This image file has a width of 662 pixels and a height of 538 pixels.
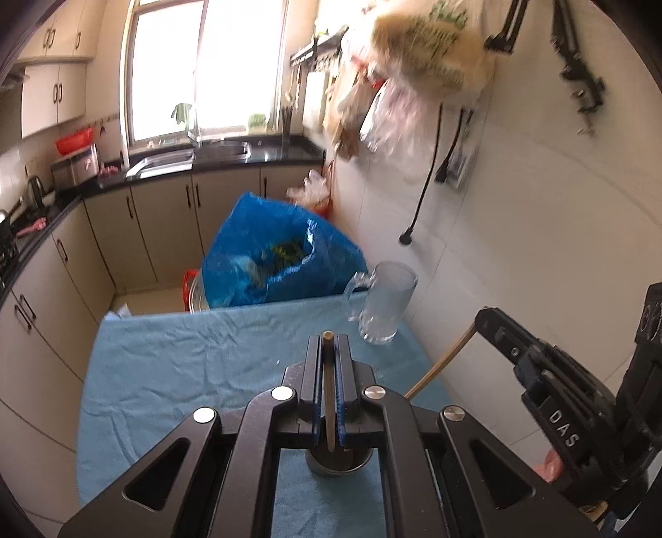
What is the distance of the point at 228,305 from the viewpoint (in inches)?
26.51

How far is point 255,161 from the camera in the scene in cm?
118.2

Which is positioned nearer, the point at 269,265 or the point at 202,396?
the point at 202,396

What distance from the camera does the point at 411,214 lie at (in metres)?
0.657

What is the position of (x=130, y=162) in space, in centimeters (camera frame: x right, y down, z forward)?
(-136.9, -78.6, 122.0)

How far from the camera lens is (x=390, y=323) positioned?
1.540ft

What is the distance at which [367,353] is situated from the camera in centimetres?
47.9

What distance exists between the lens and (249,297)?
2.254ft

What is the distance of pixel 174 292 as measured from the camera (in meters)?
1.458

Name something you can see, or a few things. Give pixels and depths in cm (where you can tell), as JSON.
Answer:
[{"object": "table", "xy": [165, 372], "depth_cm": 37.4}, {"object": "glass mug", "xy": [382, 306]}, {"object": "blue plastic bag", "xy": [272, 258], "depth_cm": 79.8}, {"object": "dark round holder", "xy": [337, 463], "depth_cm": 25.5}, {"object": "wooden chopstick", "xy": [329, 397]}]

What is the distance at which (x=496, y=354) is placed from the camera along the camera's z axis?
0.420 meters

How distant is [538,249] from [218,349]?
603 millimetres

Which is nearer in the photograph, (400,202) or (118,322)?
(118,322)

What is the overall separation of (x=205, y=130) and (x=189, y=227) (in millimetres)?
805

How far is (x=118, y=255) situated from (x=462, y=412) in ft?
5.868

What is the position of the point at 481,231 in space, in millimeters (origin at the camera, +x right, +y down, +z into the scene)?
(307, -92, 439)

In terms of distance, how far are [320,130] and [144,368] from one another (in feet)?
4.461

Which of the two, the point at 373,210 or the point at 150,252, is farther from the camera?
the point at 150,252
